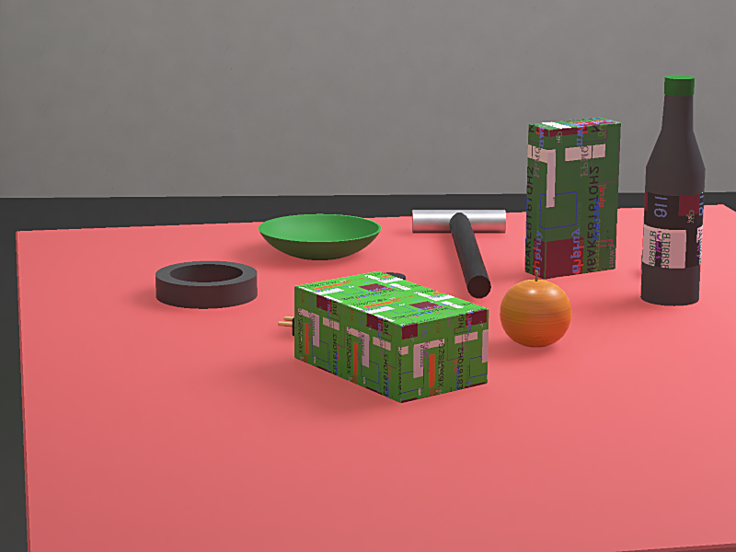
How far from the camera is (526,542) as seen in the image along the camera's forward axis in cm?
133.2

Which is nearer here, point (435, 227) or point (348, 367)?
point (348, 367)

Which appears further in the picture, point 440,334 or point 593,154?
point 593,154

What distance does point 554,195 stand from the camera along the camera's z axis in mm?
2023

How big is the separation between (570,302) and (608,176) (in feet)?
0.578

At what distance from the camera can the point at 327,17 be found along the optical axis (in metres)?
5.308

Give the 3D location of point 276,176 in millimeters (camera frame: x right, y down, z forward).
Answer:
(-261, -285, 5413)

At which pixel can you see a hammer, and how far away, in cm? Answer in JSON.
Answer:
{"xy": [464, 239], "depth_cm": 211.2}

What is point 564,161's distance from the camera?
202.0cm

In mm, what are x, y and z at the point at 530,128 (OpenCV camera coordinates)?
(174, -158, 2029)

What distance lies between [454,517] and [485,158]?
410.0 centimetres

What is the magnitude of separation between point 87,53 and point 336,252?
3.341 meters

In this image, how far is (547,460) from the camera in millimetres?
1494

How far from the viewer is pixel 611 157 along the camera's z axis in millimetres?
2050

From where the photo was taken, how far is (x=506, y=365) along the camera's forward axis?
5.702 feet

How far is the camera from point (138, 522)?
1.366m

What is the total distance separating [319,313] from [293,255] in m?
0.404

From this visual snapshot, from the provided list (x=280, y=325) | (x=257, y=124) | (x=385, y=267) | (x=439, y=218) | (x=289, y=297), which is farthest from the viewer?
(x=257, y=124)
